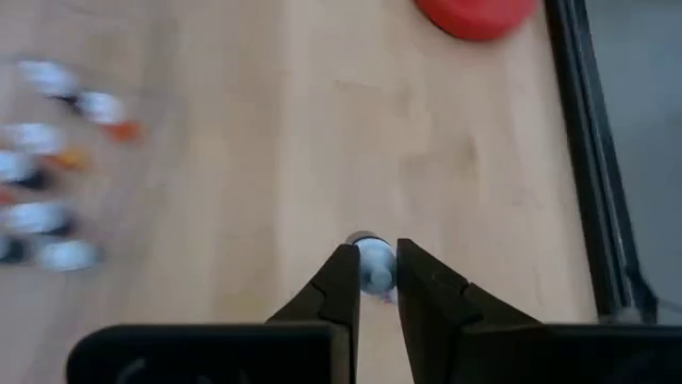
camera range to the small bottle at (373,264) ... 9.5 centimeters
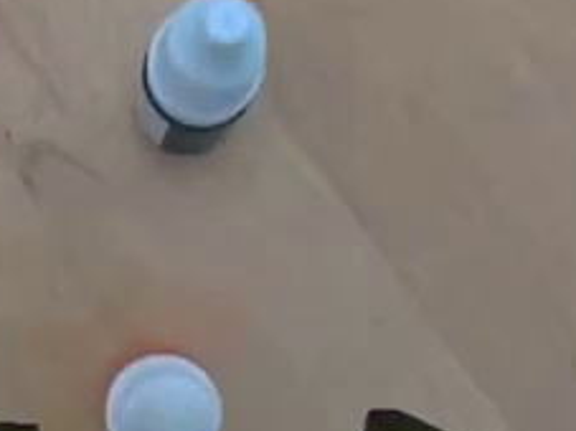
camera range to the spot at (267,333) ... 15.3 centimeters
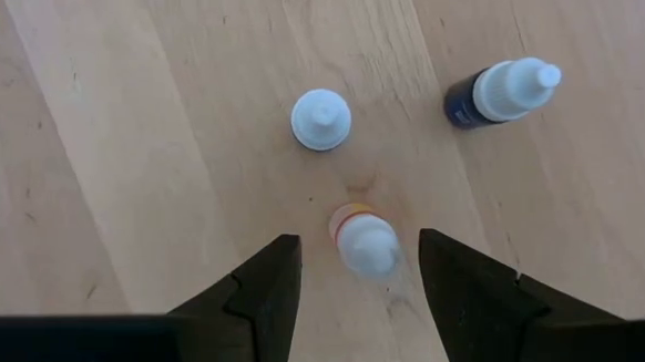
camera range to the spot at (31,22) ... 12.9 centimeters
